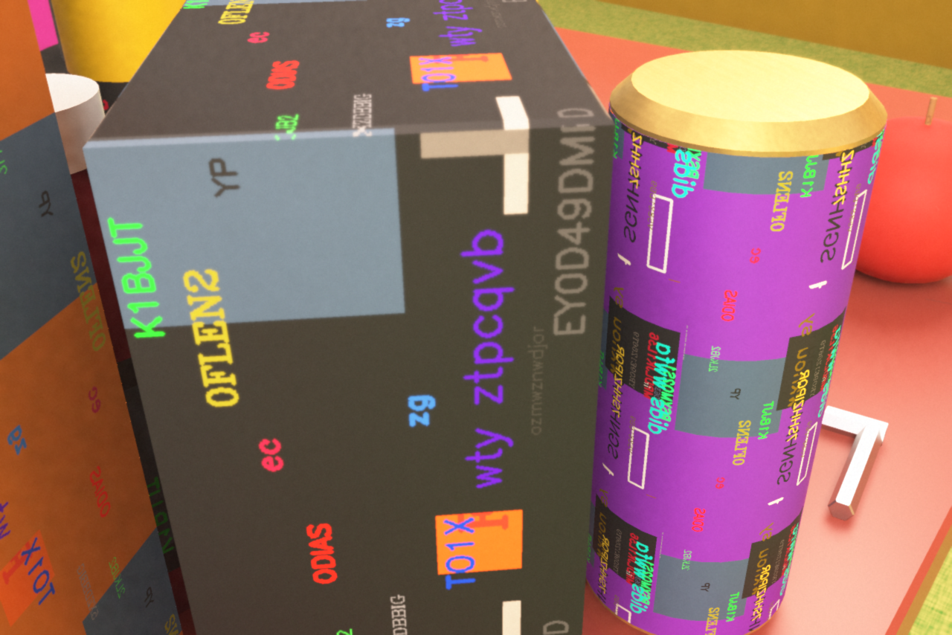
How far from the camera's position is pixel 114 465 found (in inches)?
6.81

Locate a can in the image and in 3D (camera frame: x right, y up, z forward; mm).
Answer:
(721, 327), at (48, -2, 188)

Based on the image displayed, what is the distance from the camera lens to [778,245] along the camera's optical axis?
0.584ft

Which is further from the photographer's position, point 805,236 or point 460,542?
point 805,236

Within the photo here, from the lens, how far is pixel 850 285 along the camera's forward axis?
0.197m

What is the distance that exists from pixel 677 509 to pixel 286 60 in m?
0.134

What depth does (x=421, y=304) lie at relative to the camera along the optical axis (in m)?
0.118

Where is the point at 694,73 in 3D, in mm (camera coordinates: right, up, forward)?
(44, 49, 195)

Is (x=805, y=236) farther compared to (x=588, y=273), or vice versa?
(x=805, y=236)

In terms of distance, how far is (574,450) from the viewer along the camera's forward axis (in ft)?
0.434

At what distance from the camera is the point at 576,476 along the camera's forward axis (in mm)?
135

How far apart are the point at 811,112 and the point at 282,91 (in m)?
0.101

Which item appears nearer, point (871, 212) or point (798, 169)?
point (798, 169)

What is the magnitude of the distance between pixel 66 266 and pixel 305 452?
55 millimetres

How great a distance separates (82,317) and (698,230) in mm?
109

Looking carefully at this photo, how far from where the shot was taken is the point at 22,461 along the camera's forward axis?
0.149m

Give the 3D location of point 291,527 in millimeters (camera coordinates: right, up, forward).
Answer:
(-26, -29, 135)

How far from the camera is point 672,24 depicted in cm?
394.5
